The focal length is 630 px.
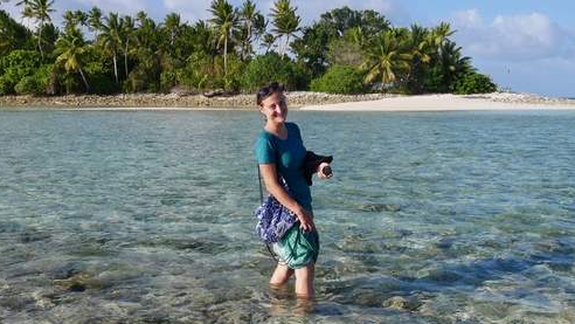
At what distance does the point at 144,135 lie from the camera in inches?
1120

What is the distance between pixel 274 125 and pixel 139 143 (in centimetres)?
2000

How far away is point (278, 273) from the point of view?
5.86 m

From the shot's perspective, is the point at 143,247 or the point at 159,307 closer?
the point at 159,307

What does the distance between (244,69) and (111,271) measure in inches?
2928

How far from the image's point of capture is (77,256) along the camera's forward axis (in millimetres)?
7341

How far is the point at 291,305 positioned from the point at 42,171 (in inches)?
454

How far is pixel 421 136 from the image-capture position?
27135 millimetres

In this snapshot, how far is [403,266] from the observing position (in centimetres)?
689

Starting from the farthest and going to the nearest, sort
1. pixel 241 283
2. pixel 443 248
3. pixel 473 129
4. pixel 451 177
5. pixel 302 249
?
1. pixel 473 129
2. pixel 451 177
3. pixel 443 248
4. pixel 241 283
5. pixel 302 249

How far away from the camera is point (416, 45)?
251 feet

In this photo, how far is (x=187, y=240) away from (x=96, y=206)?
10.1ft

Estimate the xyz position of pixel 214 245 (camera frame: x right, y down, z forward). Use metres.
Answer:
(-0.91, 1.04, 7.95)

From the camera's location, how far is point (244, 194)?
1209cm

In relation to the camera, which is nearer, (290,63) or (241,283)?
(241,283)

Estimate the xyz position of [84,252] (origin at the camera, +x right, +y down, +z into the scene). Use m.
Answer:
(-2.40, 1.07, 7.57)

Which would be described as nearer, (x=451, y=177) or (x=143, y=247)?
(x=143, y=247)

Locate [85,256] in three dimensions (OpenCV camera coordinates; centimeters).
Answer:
(-231, 109, 734)

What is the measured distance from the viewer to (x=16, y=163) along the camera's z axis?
55.9ft

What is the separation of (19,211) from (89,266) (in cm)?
391

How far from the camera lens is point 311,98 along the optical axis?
7028cm

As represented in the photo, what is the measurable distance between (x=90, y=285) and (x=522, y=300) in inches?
160

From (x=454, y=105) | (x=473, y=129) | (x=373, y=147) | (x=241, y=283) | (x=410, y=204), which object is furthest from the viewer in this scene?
(x=454, y=105)
